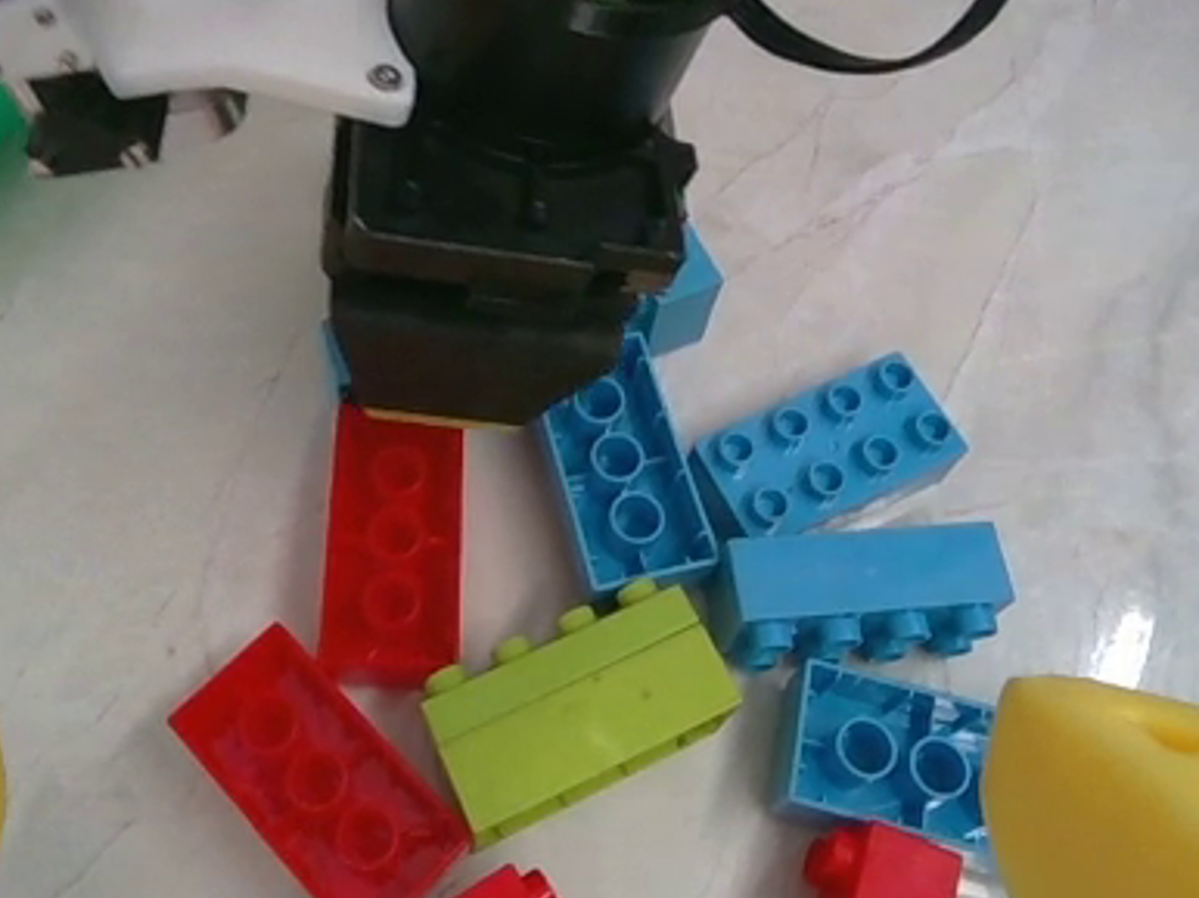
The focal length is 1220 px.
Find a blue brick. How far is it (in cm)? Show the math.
Location: (861, 436)
Opposite edges: (708, 505), (936, 407)
Apparent size = sqrt((936 - 708)^2 + (505 - 407)^2) = 248 px
Real size: about 6.3 cm
Depth = focal length * real size / apparent size = 1220 * 6.3 / 248 = 31.0 cm
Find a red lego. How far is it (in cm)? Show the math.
Location: (352, 821)
Opposite edges: (214, 675), (419, 896)
Apparent size = sqrt((419 - 214)^2 + (896 - 675)^2) = 301 px
Real size: about 6.4 cm
Depth = focal length * real size / apparent size = 1220 * 6.4 / 301 = 25.9 cm
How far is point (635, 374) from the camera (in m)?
0.32
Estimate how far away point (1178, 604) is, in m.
0.31
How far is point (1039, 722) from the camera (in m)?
0.09
